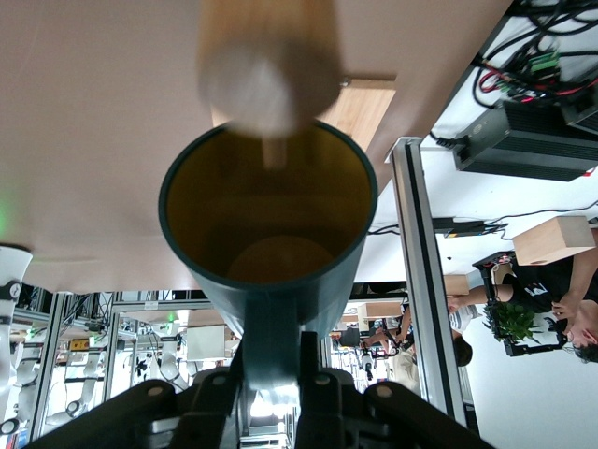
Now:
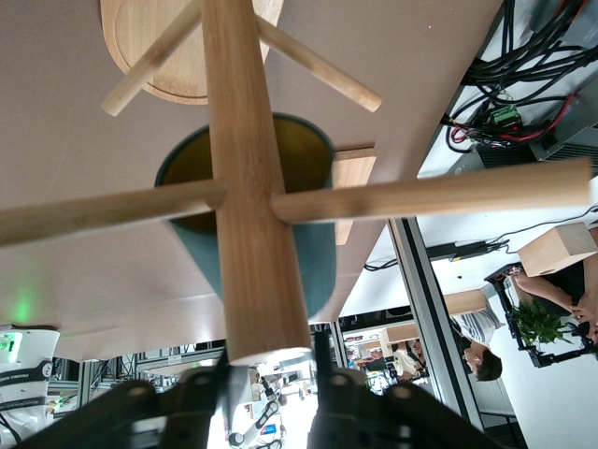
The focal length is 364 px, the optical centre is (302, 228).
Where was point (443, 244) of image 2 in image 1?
[441, 217]
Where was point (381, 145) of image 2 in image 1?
[403, 80]
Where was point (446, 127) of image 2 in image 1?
[476, 70]
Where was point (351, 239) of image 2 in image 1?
hidden
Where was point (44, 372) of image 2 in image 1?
[12, 292]
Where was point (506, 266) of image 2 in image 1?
[498, 253]
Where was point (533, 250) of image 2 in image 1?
[530, 238]
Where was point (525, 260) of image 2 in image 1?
[519, 248]
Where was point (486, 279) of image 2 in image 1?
[474, 264]
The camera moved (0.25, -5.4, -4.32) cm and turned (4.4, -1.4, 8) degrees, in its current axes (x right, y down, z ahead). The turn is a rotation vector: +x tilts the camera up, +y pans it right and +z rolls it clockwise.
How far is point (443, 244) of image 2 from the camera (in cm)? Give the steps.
In image 1: (441, 217)
Lens distortion: small
Without the rotation = (441, 217) rotated by (-4.4, 1.4, -8) degrees = (450, 225)
Disparity in y = 225 − 244 = -19 px
Pixels from centre = 225 − 228 = -3 px
Depth = (focal length × move down − pixels from centre × move ahead) ÷ disparity = (364 × (-5.4) − (-3) × (-4.32)) ÷ (-19) = (-1965.6 − 12.96) ÷ (-19) = -1978.56 ÷ (-19) = 104.1 cm
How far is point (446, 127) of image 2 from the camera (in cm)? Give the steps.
In image 1: (476, 70)
Lens distortion: small
Without the rotation = (476, 70) rotated by (-4.4, 1.4, -8) degrees = (460, 78)
Disparity in y = 78 − 127 = -49 px
Pixels from centre = 78 − 228 = -150 px
Depth = (focal length × move down − pixels from centre × move ahead) ÷ disparity = (364 × (-5.4) − (-150) × (-4.32)) ÷ (-49) = (-1965.6 − 648) ÷ (-49) = -2613.6 ÷ (-49) = 53.3 cm
